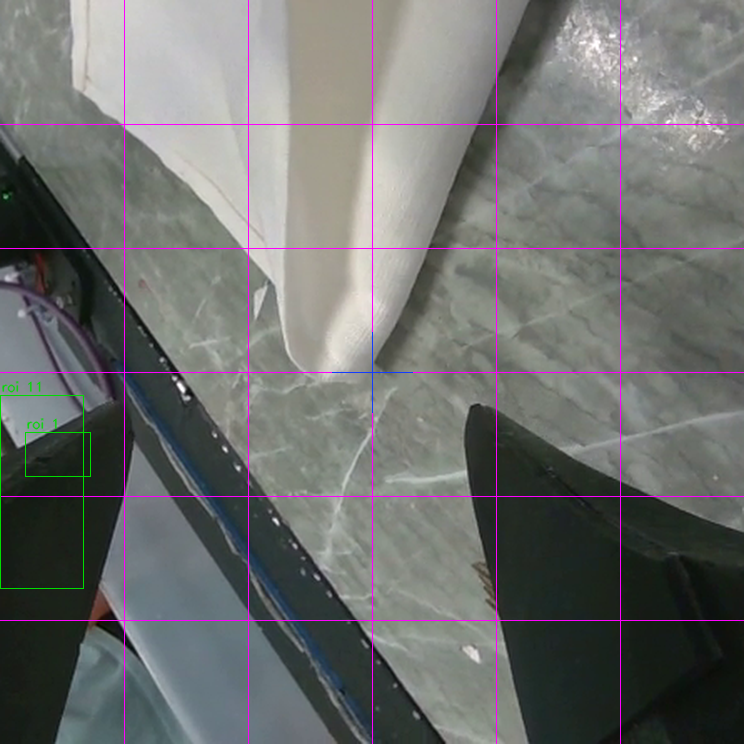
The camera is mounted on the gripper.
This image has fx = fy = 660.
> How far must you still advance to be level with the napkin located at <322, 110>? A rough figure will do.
The napkin located at <322, 110> is 10 centimetres ahead.
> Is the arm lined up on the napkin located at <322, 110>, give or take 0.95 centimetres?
No.
